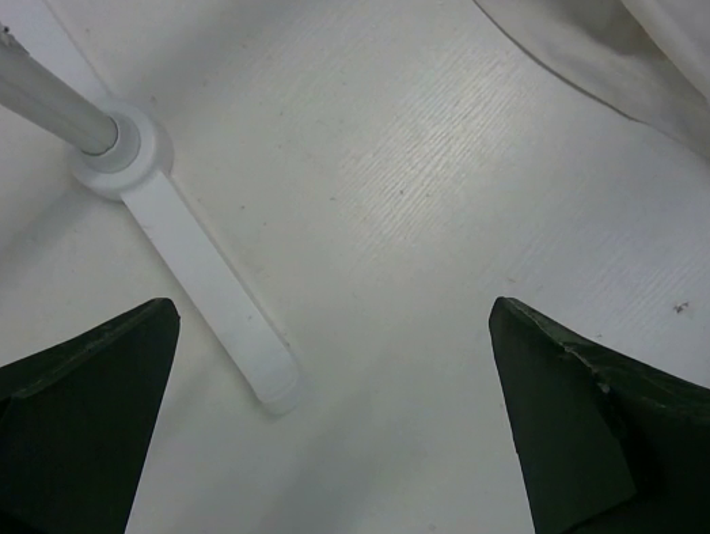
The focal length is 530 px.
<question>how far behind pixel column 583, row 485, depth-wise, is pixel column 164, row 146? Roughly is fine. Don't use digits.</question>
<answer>Twenty-two centimetres.</answer>
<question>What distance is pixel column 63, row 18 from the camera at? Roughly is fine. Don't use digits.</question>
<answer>Thirty-three centimetres.</answer>
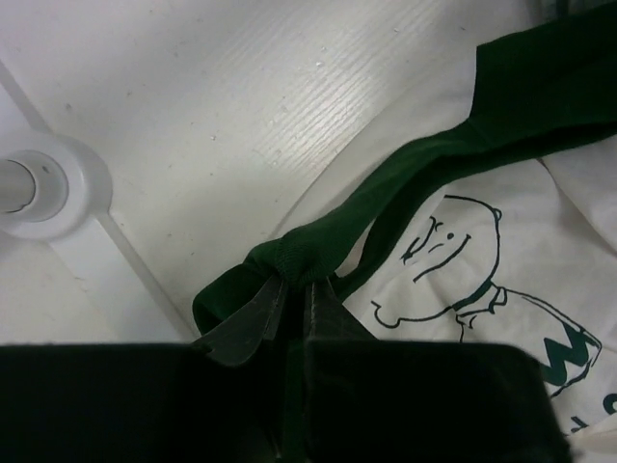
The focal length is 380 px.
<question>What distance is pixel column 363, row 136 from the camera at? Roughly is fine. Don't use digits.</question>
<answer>Twenty-two centimetres.</answer>
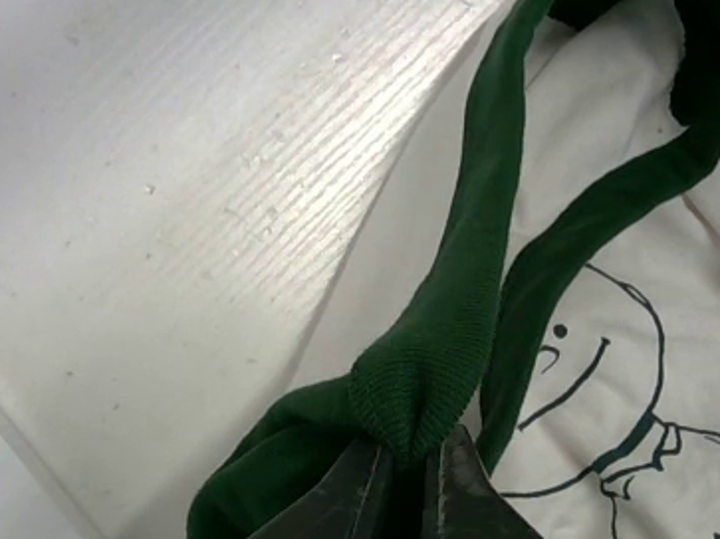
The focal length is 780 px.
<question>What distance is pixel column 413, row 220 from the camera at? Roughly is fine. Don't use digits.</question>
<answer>Twenty-seven centimetres.</answer>
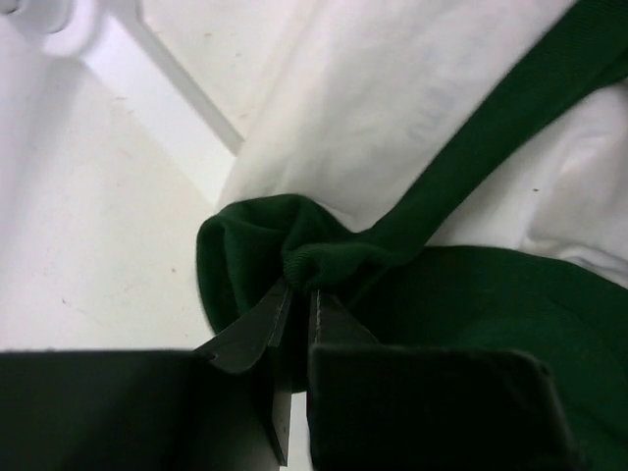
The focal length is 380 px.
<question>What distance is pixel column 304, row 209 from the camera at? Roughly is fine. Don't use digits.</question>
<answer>Sixteen centimetres.</answer>
